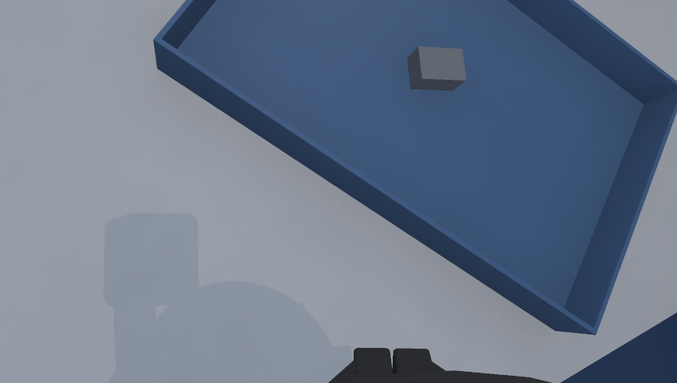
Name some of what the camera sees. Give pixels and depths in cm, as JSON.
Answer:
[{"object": "tray", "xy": [462, 154], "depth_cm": 26.7}, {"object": "block", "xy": [436, 69], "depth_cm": 25.6}]

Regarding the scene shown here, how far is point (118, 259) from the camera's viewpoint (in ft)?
0.699

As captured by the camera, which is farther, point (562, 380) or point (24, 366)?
point (562, 380)

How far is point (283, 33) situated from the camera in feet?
0.824

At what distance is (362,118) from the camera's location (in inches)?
10.02

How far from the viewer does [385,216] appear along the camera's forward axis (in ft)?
0.813

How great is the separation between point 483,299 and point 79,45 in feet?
0.744

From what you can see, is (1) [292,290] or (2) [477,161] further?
(2) [477,161]

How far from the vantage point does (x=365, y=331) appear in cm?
23.7

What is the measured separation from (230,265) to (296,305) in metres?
0.035

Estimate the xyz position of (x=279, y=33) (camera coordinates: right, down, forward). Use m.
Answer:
(-0.029, -0.078, 0.251)

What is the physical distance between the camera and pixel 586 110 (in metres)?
0.296

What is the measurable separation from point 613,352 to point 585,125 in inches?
5.02

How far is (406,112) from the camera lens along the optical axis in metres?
0.262

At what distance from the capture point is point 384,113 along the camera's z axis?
25.8 centimetres

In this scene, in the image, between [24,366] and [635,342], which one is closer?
[24,366]

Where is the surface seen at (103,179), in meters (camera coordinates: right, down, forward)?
(-0.101, -0.005, 0.218)

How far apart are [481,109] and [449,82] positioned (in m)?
0.028
